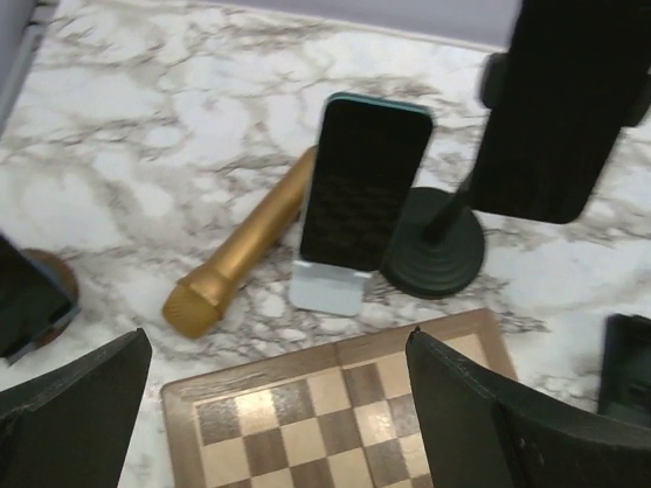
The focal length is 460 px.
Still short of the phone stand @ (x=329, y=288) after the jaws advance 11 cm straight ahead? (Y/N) Y.
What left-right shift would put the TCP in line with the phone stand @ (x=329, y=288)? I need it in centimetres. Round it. Probably 4 cm right.
